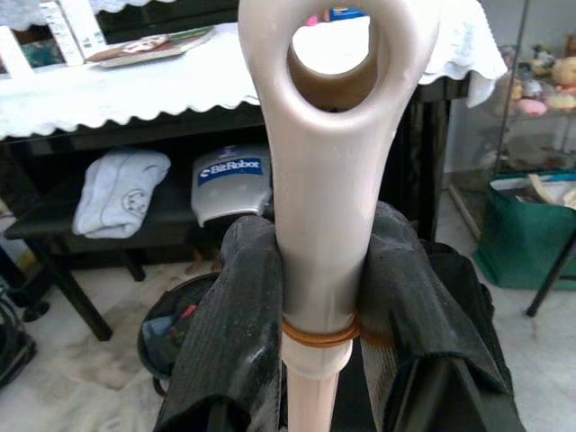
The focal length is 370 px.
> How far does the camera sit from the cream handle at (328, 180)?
Approximately 6.5cm.
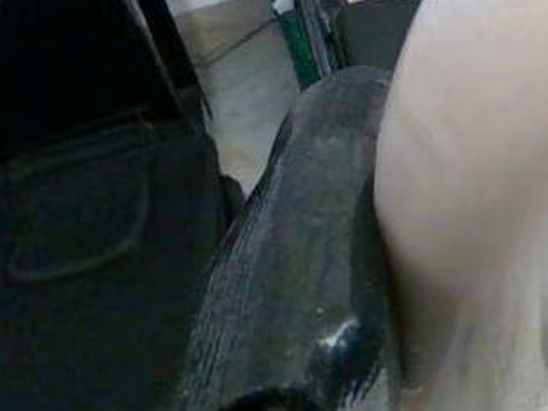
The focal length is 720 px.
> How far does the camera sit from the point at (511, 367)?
Approximately 6.7cm.
